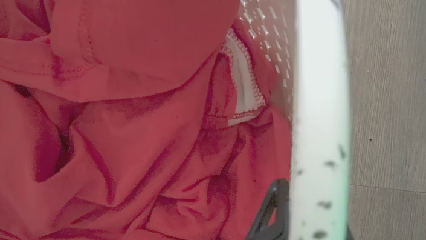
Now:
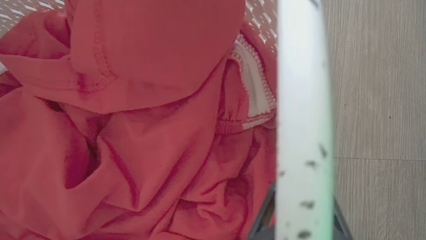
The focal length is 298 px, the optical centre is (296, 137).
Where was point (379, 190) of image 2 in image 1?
[352, 218]
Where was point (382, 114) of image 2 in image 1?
[362, 136]
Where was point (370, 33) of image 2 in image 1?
[356, 40]
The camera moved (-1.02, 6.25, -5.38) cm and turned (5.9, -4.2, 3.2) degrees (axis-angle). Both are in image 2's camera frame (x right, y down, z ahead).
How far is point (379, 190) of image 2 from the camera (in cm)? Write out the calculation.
Same point in image 1: (352, 218)
Lens distortion: small
With the camera's turn undone = (352, 218) rotated by (-5.9, 4.2, -3.2) degrees = (383, 250)
Shift in y = 250 - 190 = 60 px
Pixels from centre = 250 - 137 = 113 px
Depth = (focal length * move down - pixels from centre * move ahead) / shift = (298 * 6.25 - 113 * (-5.38)) / 60 = (1862.5 - (-607.94)) / 60 = 2470.44 / 60 = 41.2 cm
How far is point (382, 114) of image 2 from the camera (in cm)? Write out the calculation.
Same point in image 1: (362, 136)
Lens distortion: small
With the camera's turn undone = (362, 136) rotated by (-5.9, 4.2, -3.2) degrees = (386, 163)
Shift in y = 163 - 114 = 49 px
Pixels from centre = 163 - 137 = 26 px
Depth = (focal length * move down - pixels from centre * move ahead) / shift = (298 * 6.25 - 26 * (-5.38)) / 49 = (1862.5 - (-139.88)) / 49 = 2002.38 / 49 = 40.9 cm
